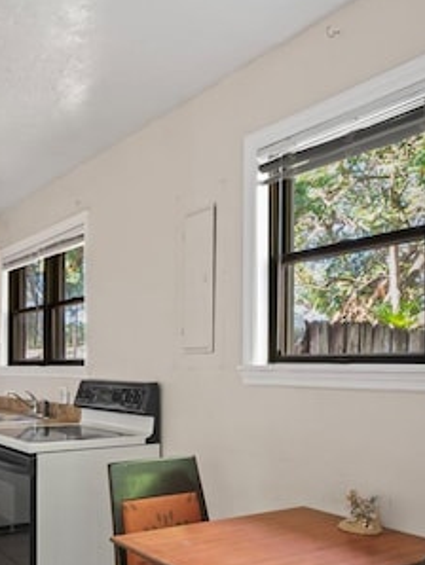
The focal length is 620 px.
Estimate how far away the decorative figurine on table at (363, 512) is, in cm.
193.5
